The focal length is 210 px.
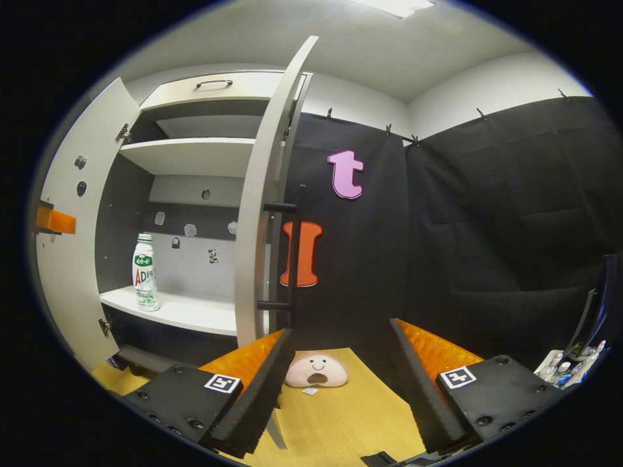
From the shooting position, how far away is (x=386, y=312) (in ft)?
3.300

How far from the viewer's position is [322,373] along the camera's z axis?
59.3 centimetres

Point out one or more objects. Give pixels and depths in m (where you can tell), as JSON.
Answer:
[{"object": "pink plush toy", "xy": [315, 371], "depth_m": 0.598}, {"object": "wooden floor", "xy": [341, 422]}, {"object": "bottle", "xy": [143, 271]}]

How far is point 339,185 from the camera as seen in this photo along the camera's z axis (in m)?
1.006

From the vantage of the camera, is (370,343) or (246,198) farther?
(370,343)

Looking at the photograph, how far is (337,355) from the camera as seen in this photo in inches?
34.79

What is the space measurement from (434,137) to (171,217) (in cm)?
149.8

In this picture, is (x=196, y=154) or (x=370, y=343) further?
(x=370, y=343)

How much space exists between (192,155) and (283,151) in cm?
31.0

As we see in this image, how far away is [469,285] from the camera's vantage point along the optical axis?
757mm

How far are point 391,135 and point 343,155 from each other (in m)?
0.472

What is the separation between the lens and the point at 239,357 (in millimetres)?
98

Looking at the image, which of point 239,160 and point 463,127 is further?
point 463,127

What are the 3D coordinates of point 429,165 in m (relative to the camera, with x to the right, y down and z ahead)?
(0.713, -0.485, 1.062)

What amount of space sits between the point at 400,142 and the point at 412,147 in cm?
9.5

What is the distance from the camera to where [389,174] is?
1098 mm

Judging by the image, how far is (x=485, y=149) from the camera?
2.245 feet

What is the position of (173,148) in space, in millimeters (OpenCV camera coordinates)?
(-405, -274, 448)
